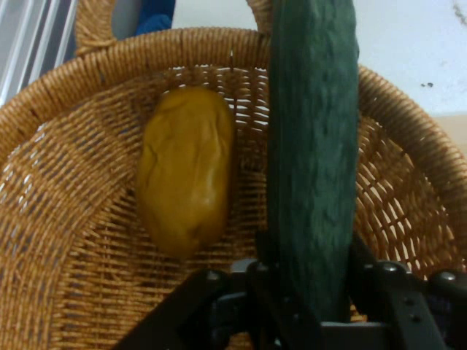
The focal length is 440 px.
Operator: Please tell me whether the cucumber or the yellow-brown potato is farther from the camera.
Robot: yellow-brown potato
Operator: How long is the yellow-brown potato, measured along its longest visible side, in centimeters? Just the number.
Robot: 9.3
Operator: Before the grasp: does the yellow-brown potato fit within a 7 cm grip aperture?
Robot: Yes
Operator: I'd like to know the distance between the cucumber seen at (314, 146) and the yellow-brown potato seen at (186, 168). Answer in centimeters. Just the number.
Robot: 8.6
